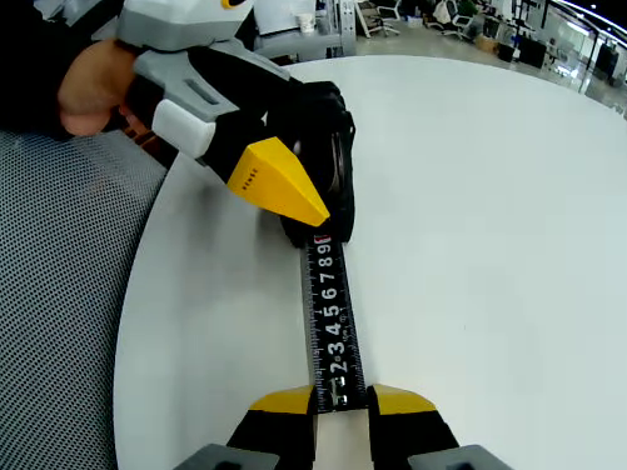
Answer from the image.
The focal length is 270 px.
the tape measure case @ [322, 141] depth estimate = 13 cm
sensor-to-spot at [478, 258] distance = 15 cm
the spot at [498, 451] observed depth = 8 cm
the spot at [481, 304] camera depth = 13 cm
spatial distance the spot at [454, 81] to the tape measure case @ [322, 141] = 35 cm
